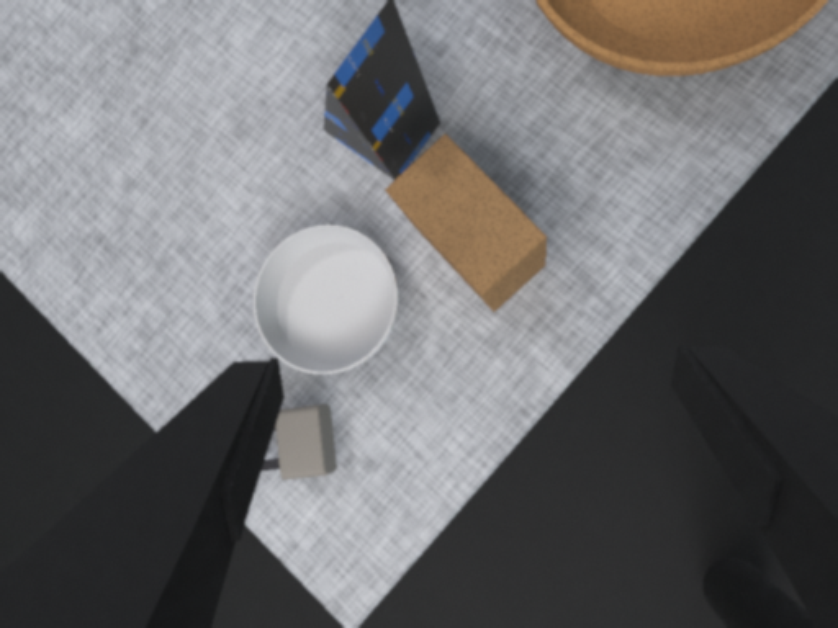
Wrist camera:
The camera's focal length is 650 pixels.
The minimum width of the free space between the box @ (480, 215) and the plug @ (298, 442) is 4 in.
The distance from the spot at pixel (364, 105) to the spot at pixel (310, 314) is 5 in.
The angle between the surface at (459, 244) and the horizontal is 0°.
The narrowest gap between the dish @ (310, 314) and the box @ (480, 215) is 1 in.
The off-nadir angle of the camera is 12°.
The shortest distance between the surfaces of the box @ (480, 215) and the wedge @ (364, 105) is 1 in.
